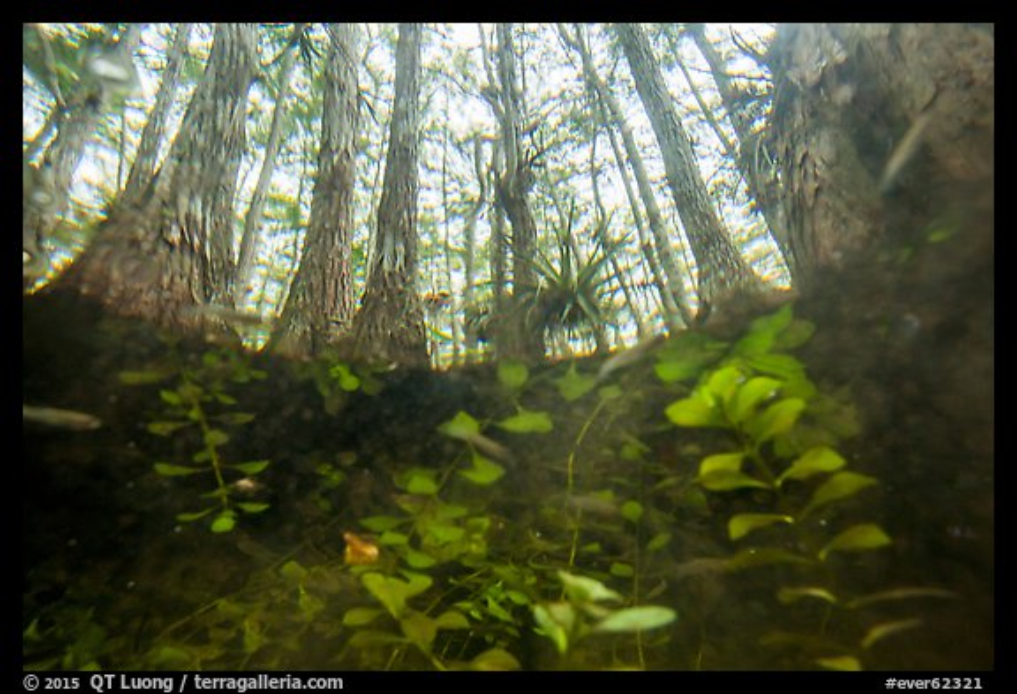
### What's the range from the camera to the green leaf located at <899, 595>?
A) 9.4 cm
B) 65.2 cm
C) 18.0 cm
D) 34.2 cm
C) 18.0 cm

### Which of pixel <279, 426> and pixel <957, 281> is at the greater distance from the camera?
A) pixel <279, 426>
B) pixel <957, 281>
A) pixel <279, 426>

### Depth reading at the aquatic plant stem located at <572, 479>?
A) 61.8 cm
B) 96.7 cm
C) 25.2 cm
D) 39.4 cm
C) 25.2 cm

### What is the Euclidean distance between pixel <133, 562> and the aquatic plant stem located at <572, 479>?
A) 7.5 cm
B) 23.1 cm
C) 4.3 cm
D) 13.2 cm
B) 23.1 cm

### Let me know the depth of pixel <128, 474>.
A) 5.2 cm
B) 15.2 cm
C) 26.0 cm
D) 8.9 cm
C) 26.0 cm

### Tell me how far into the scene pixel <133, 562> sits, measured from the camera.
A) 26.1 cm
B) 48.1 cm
A) 26.1 cm

